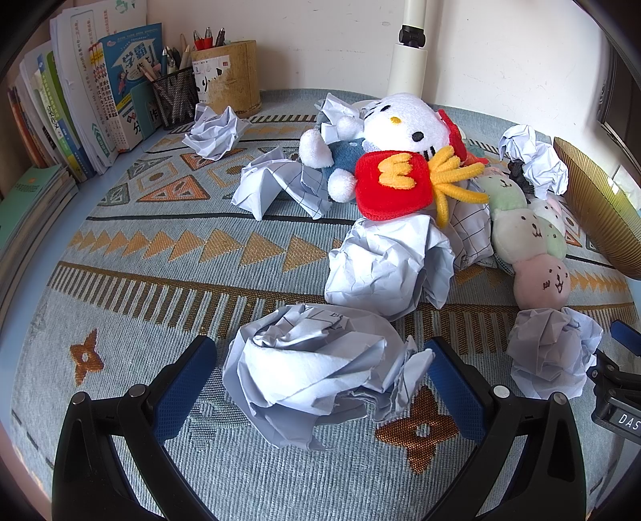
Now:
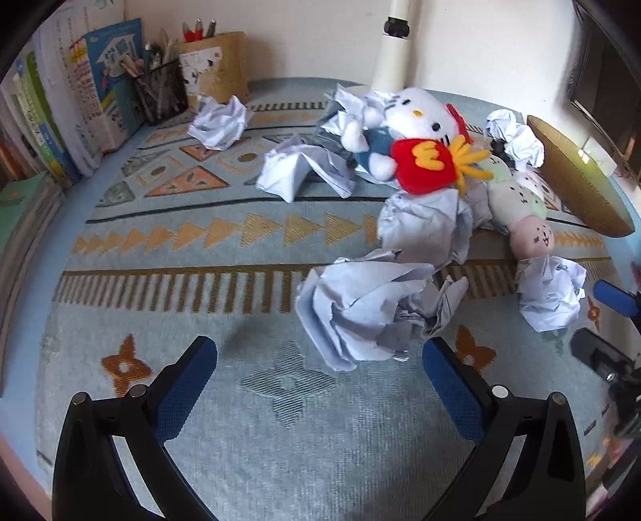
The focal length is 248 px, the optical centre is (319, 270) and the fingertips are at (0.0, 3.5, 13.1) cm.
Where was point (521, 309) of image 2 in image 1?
[513, 372]
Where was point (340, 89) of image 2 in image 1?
[330, 99]
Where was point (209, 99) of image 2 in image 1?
[205, 108]
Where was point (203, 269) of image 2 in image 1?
[162, 280]
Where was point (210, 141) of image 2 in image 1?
[203, 151]
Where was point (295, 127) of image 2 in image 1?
[293, 140]
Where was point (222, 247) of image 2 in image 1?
[183, 260]
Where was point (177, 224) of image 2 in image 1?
[154, 232]
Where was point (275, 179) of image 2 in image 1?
[245, 194]
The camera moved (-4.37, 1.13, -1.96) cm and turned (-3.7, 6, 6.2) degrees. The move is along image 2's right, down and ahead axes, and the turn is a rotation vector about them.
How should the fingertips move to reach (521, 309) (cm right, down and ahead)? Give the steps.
Match in image 1: (513, 372)
Lens distortion: too large to triangulate
Depth ≈ 13.6 cm
Right of the camera ≈ 15.0 cm
Down from the camera ≈ 2.9 cm
From the fingertips = (right, down, depth) - fingertips = (15.0, 2.9, 13.6) - (0.0, 3.5, 13.1) = (15.0, -0.6, 0.5) cm
Between the fingers? no
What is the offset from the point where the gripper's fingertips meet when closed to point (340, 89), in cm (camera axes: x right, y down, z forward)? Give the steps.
Match in image 1: (330, 99)
Lens distortion: too large to triangulate
Depth ≈ 18.3 cm
Right of the camera ≈ 2.0 cm
Down from the camera ≈ -16.6 cm
From the fingertips = (right, down, depth) - fingertips = (2.0, -16.6, 18.3) - (0.0, 3.5, 13.1) = (2.0, -20.1, 5.2) cm
Between the fingers? no
